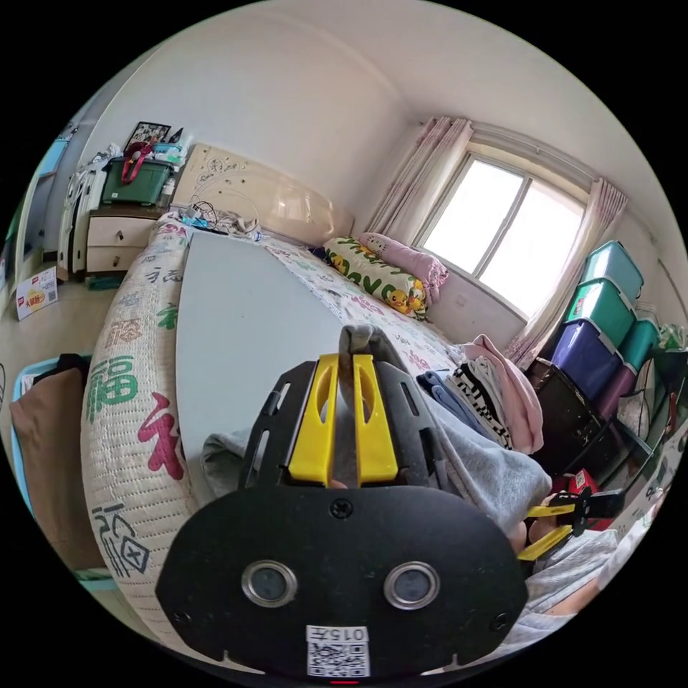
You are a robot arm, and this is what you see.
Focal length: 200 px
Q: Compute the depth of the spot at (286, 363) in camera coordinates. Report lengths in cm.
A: Its depth is about 36.3 cm.
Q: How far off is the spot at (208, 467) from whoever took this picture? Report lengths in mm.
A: Looks like 153 mm.
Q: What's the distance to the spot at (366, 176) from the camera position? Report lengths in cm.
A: Its depth is about 201.8 cm.
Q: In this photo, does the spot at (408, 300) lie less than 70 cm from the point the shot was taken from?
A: no
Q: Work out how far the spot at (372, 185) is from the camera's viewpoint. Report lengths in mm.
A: About 2076 mm.
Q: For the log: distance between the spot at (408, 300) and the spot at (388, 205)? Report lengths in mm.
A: About 1355 mm apart.
